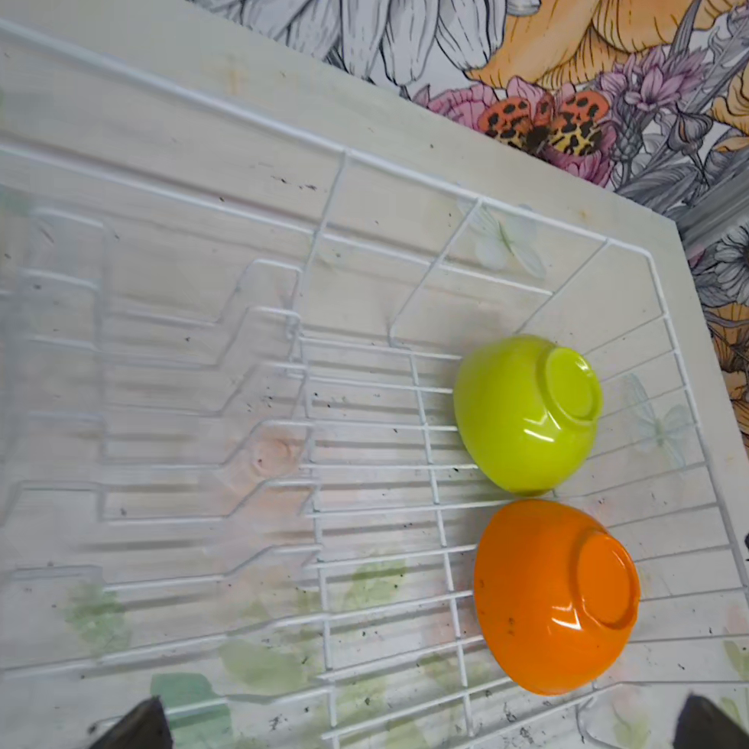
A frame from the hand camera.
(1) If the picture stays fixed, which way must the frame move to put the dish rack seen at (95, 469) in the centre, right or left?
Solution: left
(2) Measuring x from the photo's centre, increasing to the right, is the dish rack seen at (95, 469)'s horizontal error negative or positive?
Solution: negative
